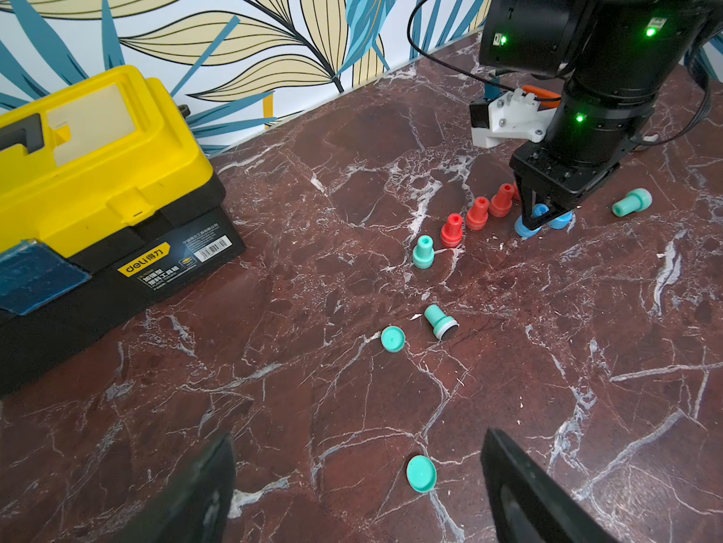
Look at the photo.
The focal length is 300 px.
### gripper to the loose teal cap: go left or go right?
(a) right (b) left
a

### how much further does the gripper need to advance to be level with the uncapped teal stamp
(a) 12.9 cm (b) 20.8 cm
b

### Along the gripper's pointing direction, would the loose teal cap lie beyond a 6 cm advance?
(a) No (b) Yes
b

### Give me the side offset to the uncapped teal stamp, measured from the fingertips.
(a) 8.8 cm to the left (b) 8.8 cm to the right
b

